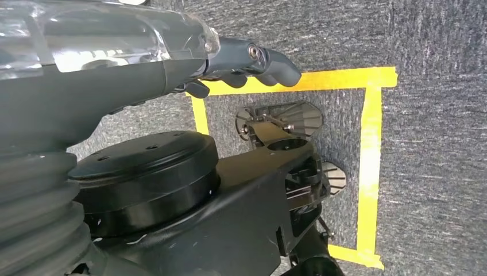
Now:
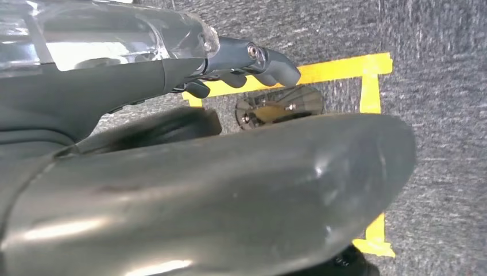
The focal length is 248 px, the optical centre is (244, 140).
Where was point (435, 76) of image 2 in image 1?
[439, 94]
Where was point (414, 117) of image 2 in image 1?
[414, 133]
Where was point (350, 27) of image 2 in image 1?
[358, 38]
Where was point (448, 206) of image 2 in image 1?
[441, 224]
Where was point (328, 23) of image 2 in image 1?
[336, 32]
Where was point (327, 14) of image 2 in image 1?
[335, 22]
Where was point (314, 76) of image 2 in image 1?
[318, 83]
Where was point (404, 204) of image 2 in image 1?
[397, 219]
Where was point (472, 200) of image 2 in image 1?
[465, 220]
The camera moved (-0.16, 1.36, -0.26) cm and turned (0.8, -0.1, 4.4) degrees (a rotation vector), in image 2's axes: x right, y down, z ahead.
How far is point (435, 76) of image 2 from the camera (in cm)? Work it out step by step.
Same point in image 1: (439, 94)
Lens distortion: small
Without the rotation = (439, 94) rotated by (-0.8, 0.1, -4.4) degrees = (435, 83)
Shift in y = 83 - 76 = 7 px, too small to triangulate
Estimated depth ≈ 49.1 cm
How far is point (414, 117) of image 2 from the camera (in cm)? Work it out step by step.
Same point in image 1: (414, 133)
Lens distortion: small
Without the rotation = (414, 133) rotated by (-0.8, 0.1, -4.4) degrees = (414, 123)
Shift in y = 123 - 117 = 6 px, too small to triangulate
Estimated depth ≈ 52.0 cm
